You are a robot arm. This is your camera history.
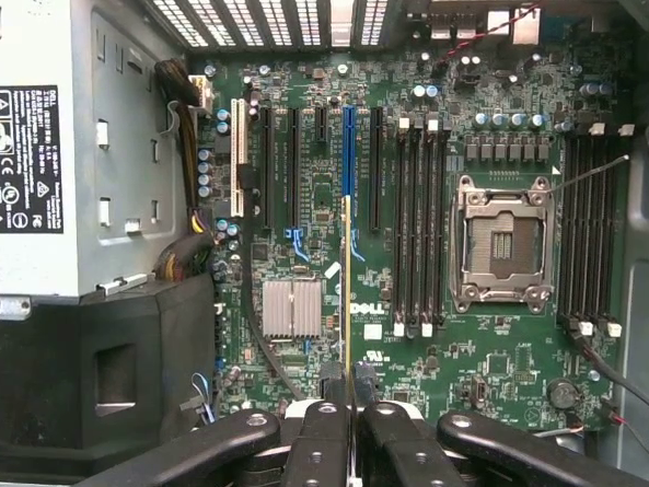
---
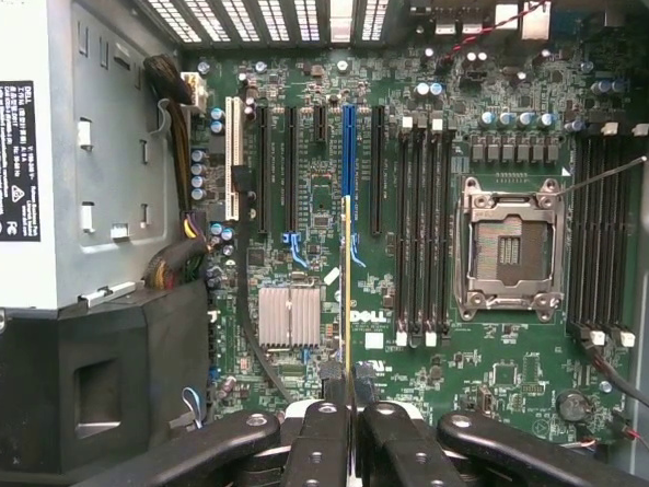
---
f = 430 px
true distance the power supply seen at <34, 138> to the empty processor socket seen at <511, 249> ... 29 centimetres
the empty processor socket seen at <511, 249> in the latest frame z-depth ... 31 centimetres
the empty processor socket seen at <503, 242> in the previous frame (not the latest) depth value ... 33 centimetres
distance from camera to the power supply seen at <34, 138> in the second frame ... 17 centimetres
